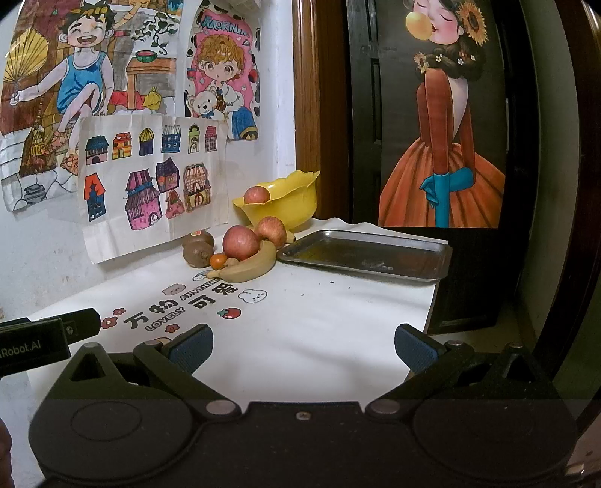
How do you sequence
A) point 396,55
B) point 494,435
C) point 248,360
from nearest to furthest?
point 494,435, point 248,360, point 396,55

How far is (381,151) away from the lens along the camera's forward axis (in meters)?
0.919

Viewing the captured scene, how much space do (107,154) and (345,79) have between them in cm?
78.6

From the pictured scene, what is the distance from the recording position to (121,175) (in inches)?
16.35

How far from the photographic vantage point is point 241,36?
0.558 metres

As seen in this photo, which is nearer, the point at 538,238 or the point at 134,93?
the point at 134,93

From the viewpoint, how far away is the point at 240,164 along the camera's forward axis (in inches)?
27.12

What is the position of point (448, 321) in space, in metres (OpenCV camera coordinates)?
(0.704, 0.302, 1.209)

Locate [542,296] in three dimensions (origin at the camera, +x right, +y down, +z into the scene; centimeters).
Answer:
(118.8, 18.7, 100.7)

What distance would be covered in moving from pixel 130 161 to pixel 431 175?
3.171ft

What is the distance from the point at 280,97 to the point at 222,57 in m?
0.241

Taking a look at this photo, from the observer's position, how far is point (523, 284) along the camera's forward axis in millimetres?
1257

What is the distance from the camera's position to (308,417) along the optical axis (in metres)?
0.053

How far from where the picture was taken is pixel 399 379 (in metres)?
0.239

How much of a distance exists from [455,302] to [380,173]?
0.705m

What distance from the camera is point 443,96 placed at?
0.833 meters

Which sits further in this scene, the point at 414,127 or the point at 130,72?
the point at 414,127

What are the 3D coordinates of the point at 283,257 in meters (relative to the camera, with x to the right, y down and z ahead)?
(-0.036, -0.003, 0.501)

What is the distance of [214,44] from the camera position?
19.78 inches

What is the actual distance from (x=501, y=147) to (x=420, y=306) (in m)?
1.025

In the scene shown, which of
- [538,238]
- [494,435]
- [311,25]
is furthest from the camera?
[538,238]

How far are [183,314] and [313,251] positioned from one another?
29.2 cm
